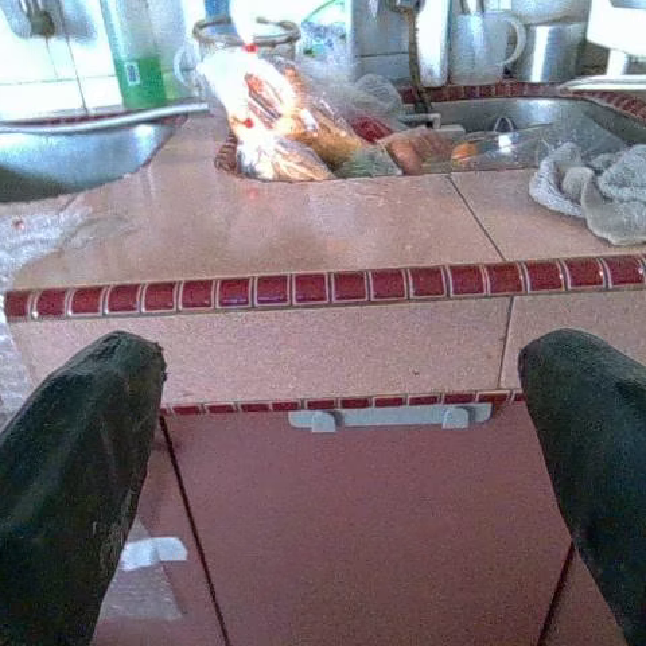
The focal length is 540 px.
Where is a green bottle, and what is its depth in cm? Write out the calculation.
Location: (133, 53)
Endpoints: (113, 57), (158, 47)
Apparent size = sqrt((158 - 113)**2 + (57 - 47)**2) = 46 px
Actual size ~ 5.8 cm
Depth = focal length * actual size / apparent size = 540 * 5.8 / 46 = 68.1 cm
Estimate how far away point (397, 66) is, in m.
0.705
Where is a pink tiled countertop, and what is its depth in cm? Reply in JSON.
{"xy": [316, 222], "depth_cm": 33.3}
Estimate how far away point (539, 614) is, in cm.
52.7
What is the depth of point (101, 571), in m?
0.073
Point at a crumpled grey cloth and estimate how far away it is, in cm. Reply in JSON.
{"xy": [633, 181], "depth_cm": 29.8}
